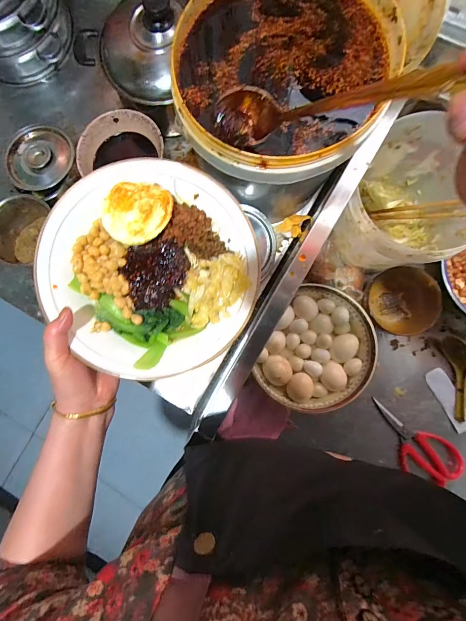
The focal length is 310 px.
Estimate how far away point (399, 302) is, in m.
0.54
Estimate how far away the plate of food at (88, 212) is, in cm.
32.5
